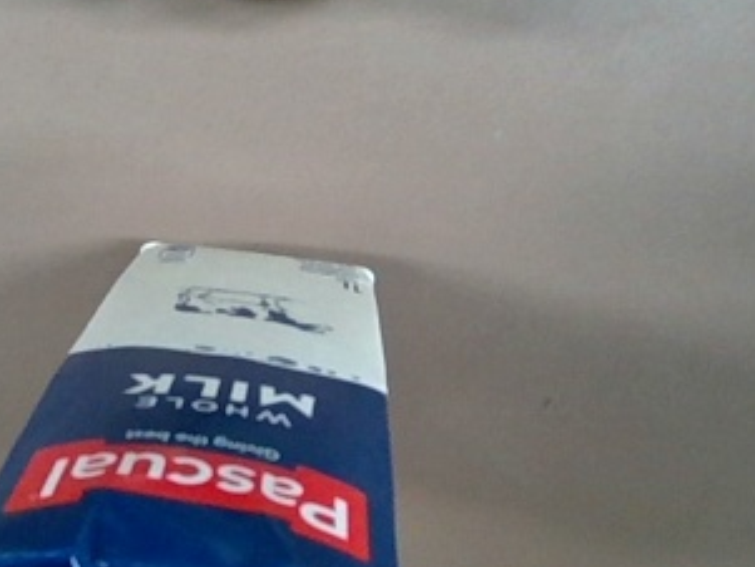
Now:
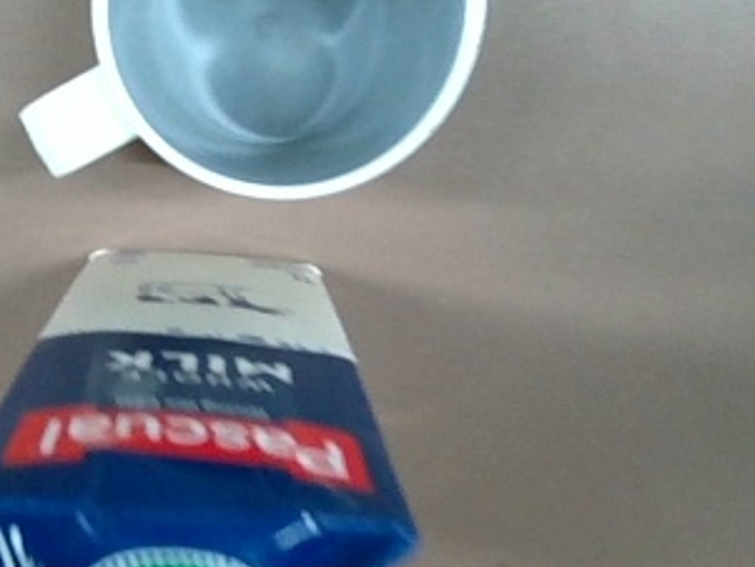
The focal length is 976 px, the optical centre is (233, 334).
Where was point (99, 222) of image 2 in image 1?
[167, 51]
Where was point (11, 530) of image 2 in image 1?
moved
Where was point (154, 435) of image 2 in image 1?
moved
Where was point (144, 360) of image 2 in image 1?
moved
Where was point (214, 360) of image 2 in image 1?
moved
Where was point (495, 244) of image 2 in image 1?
[551, 80]
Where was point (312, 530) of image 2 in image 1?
moved
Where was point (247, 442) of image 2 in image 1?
moved
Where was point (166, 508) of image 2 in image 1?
moved
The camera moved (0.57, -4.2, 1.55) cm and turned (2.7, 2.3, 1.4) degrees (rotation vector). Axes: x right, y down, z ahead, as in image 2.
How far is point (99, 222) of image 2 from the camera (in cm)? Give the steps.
Match in image 1: (167, 51)
Lens distortion: small
With the camera's turn undone = (167, 51) rotated by (-2.7, -2.3, -1.4) degrees = (122, 101)
Disparity in y = 101 - 222 = -121 px
Pixels from centre = 101 - 334 = -233 px
Depth = (focal length × move down - pixels from centre × move ahead) / disparity = (976 × (-4.2) - (-233) × 1.55) / (-121) = (-4099.2 - (-361.15)) / (-121) = -3738.05 / (-121) = 30.9 cm
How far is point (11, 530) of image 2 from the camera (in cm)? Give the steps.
Match in image 1: it moved, so can't triangulate
Estimated depth ≈ 15.1 cm
